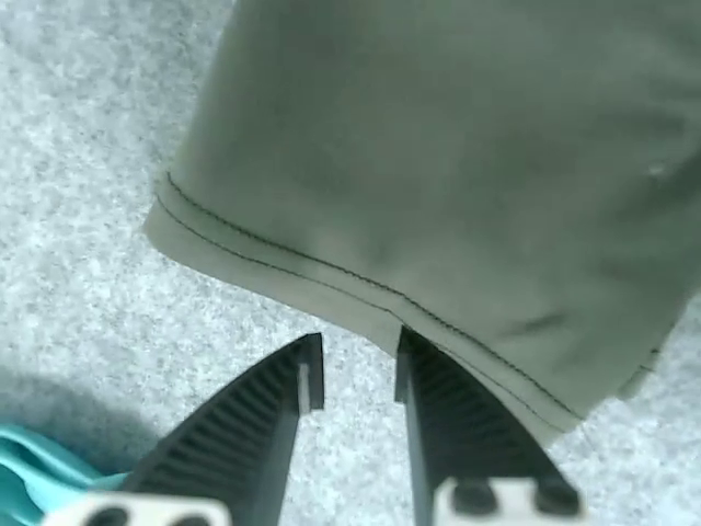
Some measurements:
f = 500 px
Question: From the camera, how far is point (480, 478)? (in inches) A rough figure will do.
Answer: 3 inches.

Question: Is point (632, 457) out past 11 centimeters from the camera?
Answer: Yes.

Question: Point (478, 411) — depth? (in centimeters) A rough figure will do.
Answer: 10 centimeters.

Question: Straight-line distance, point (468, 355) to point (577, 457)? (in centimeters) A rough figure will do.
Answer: 7 centimeters.

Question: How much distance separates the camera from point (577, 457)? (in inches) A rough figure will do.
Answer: 8 inches.

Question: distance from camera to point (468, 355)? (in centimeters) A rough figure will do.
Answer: 17 centimeters.

